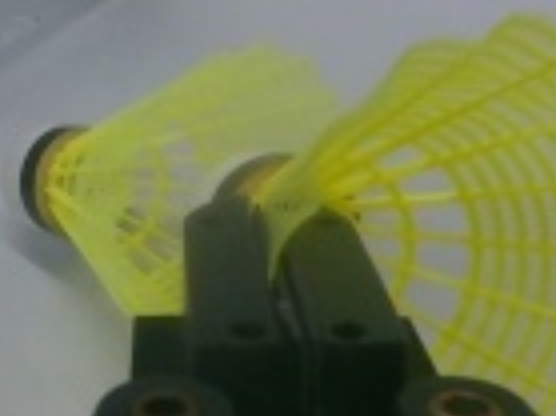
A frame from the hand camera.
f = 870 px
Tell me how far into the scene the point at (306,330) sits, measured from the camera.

3.2 inches

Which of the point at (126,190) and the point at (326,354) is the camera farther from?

The point at (126,190)

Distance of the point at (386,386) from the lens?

3.1 inches

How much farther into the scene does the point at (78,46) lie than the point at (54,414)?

3.8 inches

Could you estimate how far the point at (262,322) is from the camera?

3.2 inches

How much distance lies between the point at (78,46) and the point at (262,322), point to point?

8.3 inches

